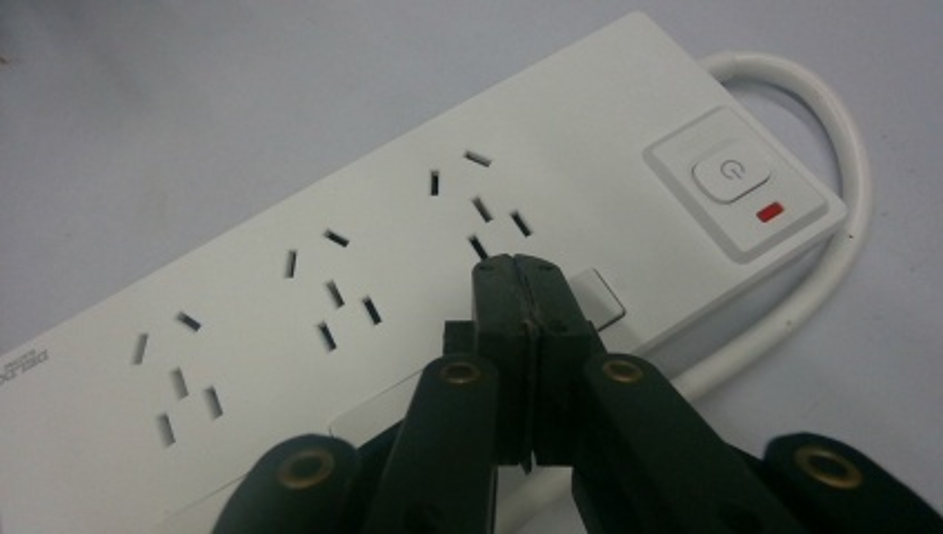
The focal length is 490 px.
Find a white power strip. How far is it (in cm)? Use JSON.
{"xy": [603, 170], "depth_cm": 12.8}
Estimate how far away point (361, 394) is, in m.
0.115
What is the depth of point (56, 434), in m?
0.119
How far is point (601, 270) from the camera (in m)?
0.119
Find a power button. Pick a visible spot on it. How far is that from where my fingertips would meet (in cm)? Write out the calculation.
Where the fingertips would meet: at (508, 294), depth ≈ 11.2 cm
Power button: at (732, 172), depth ≈ 12.1 cm
Ahead = object depth − fingertip depth = 12.1 − 11.2 = 0.9 cm
Right of the fingertips ≈ 5.7 cm
Down from the fingertips ≈ -3.0 cm
Distance = √(ahead² + right² + down²) = √(0.9² + 5.7² + (-3.0)²) = 6.5 cm
